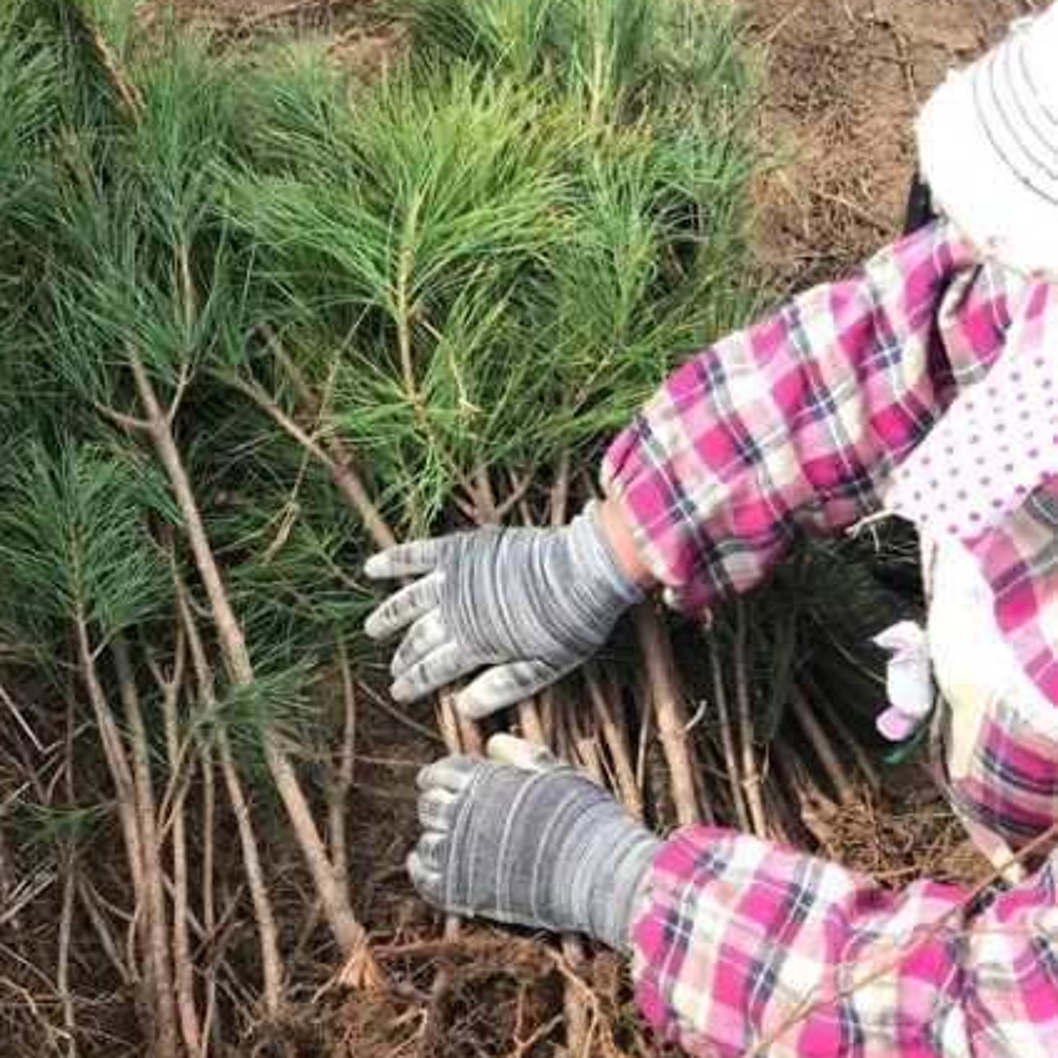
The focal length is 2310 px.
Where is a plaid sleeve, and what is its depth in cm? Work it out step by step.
Location: (797, 420)
Edge pixels: (642, 555), (971, 265)
Size in pixels = √((971 - 642)² + (555 - 265)²) = 439 px
Physical size ≈ 30.2 cm
Distance = focal length × physical size / size in pixels = 2310 × 30.2 / 439 = 158.9 cm
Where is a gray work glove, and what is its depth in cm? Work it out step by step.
Location: (500, 607)
Edge pixels: (370, 635), (627, 575)
Size in pixels = √((627 - 370)² + (635 - 575)²) = 264 px
Physical size ≈ 18.9 cm
Distance = focal length × physical size / size in pixels = 2310 × 18.9 / 264 = 165.4 cm
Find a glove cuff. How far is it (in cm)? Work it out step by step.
Location: (597, 570)
Edge pixels: (582, 510), (607, 632)
Size in pixels = √((607 - 582)² + (632 - 510)²) = 125 px
Physical size ≈ 8.9 cm
Distance = focal length × physical size / size in pixels = 2310 × 8.9 / 125 = 164.5 cm
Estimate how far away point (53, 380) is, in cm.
171.0
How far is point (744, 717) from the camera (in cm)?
172.4
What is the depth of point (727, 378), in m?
1.601
